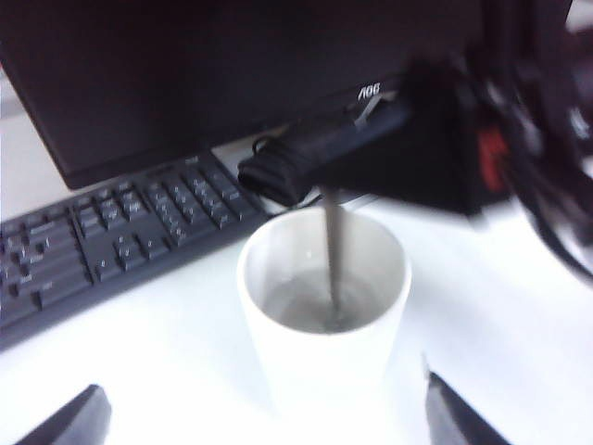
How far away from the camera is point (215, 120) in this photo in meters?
0.35

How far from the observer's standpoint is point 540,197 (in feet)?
0.46

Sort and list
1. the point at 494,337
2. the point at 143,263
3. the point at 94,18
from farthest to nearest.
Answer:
the point at 143,263 > the point at 494,337 > the point at 94,18

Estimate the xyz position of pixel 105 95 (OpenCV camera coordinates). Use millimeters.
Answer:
(-137, -88, 291)

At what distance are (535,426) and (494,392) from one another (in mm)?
29

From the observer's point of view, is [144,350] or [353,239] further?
[144,350]

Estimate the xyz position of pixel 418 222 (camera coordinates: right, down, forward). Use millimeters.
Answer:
(109, -2, 403)

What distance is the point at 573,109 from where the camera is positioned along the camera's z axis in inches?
5.97

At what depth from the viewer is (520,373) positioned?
0.950 feet

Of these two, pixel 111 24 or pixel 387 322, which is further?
pixel 111 24

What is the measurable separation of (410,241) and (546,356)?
0.14 meters

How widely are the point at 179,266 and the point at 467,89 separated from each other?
0.29m

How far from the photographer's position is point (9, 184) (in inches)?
18.26

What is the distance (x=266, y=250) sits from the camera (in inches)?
8.99

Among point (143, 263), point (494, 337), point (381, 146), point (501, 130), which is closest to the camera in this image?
point (501, 130)

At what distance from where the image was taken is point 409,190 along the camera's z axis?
0.596 ft

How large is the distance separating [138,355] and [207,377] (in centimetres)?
5.6

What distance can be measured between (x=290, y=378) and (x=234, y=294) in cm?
14.7

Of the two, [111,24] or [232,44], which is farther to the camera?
[232,44]

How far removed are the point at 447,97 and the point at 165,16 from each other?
0.695 ft

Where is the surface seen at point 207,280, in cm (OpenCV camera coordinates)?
(-8.3, 4.9, 35.9)

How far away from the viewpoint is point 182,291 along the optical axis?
35.1cm

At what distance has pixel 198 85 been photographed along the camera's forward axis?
1.048 feet
